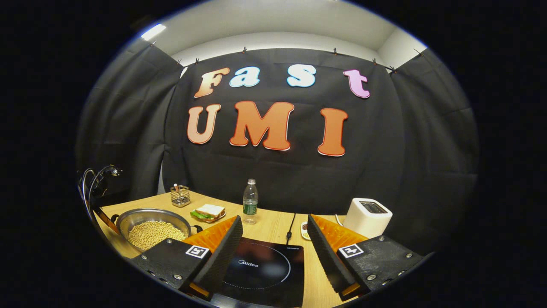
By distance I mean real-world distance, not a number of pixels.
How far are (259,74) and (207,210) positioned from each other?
88.9cm

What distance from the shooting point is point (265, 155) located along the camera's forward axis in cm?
74.3

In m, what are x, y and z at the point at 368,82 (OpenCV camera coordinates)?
(0.607, -0.602, 0.562)

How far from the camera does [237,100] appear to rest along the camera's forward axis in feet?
2.43

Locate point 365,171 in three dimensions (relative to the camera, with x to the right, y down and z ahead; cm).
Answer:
(50.5, 2.6, 63.9)

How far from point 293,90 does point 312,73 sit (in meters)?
0.18

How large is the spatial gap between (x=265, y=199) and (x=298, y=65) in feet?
3.06

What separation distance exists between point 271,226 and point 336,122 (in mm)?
646

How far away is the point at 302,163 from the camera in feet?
2.31

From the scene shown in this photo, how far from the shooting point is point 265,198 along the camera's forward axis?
77.0 centimetres

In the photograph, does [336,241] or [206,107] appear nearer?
[336,241]

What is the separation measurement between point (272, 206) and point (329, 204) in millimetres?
315

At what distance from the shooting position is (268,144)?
0.73 m

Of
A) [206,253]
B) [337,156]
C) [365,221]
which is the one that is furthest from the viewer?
[337,156]

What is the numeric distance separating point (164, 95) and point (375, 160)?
162.6 cm

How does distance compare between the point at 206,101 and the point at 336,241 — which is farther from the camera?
the point at 206,101

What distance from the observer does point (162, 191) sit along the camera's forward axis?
0.90 meters

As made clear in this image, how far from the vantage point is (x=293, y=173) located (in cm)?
72.1

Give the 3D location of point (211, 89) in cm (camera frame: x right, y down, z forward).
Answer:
(-41.4, -60.8, 77.0)

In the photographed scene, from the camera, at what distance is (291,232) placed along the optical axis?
1.523 ft

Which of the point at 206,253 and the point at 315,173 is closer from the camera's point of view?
the point at 206,253

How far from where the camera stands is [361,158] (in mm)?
637

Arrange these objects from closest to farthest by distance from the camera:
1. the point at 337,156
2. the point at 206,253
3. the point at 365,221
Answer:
the point at 206,253 < the point at 365,221 < the point at 337,156
